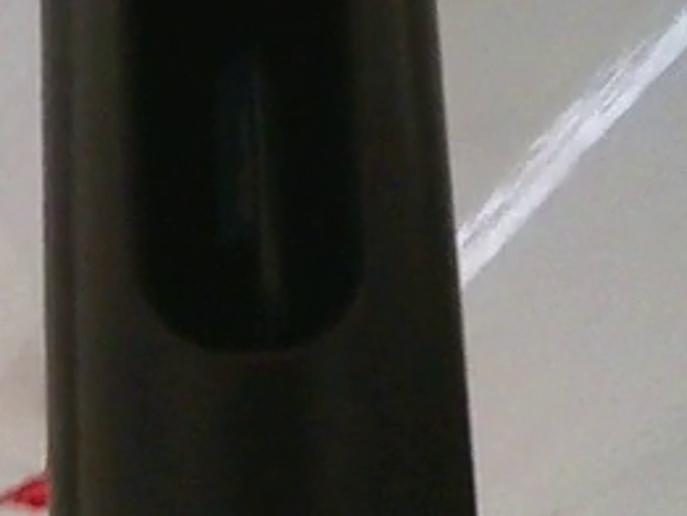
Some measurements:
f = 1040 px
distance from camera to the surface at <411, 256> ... 3 inches
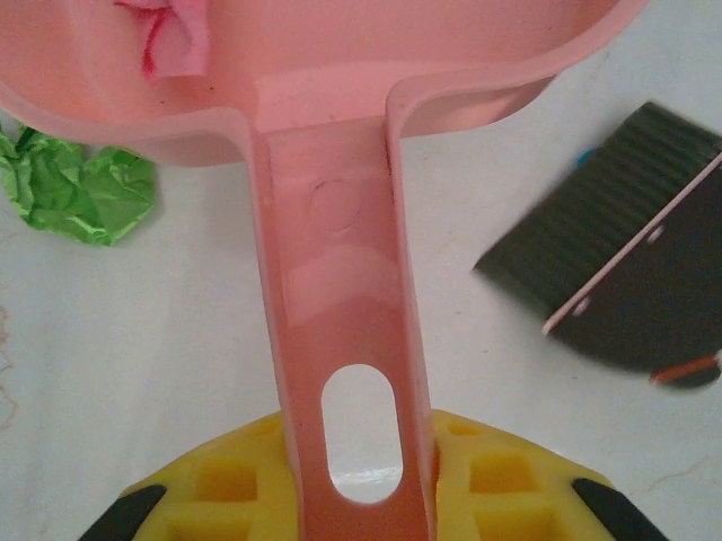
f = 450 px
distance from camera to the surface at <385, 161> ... 3 inches
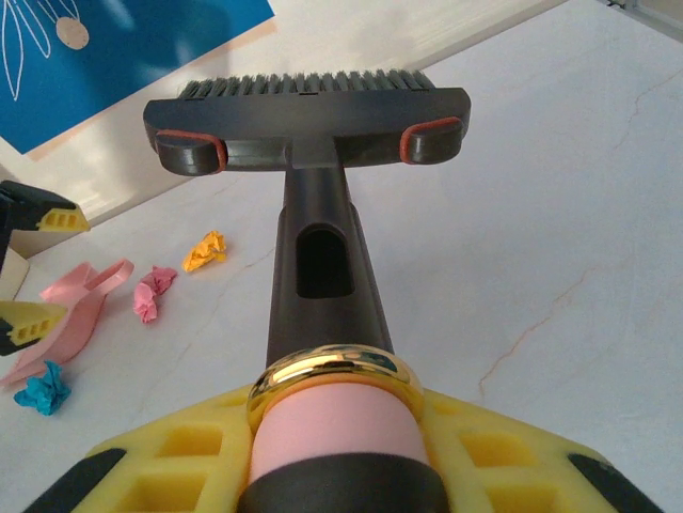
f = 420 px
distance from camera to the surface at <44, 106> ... 22 inches
